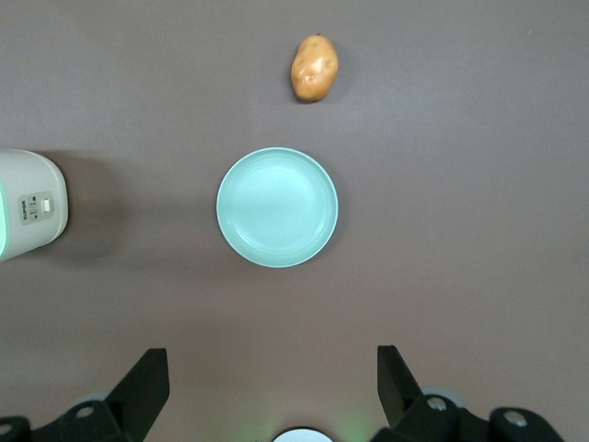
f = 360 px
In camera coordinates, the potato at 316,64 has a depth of 0.51 meters.
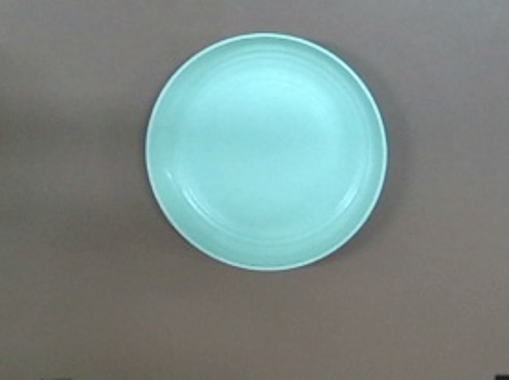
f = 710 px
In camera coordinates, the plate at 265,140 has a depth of 0.60 meters.
